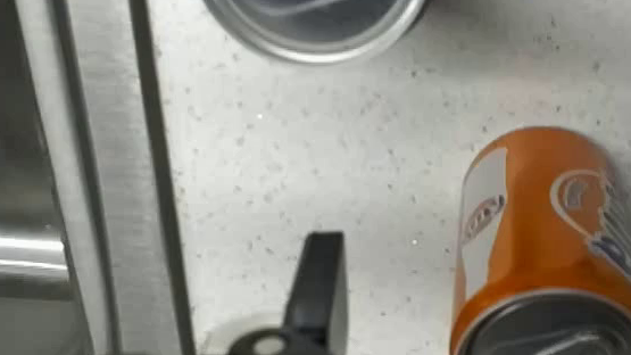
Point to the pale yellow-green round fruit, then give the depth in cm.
This photo doesn't show any pale yellow-green round fruit.
How far do you reckon the orange can near (554, 221) is from the spot at (524, 108) (cm)?
7.3 centimetres.
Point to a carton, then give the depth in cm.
I don't see the carton anywhere in the frame.
ok so the spot at (616, 72) and the spot at (484, 273), which one is further away from the camera in this shot
The spot at (616, 72).
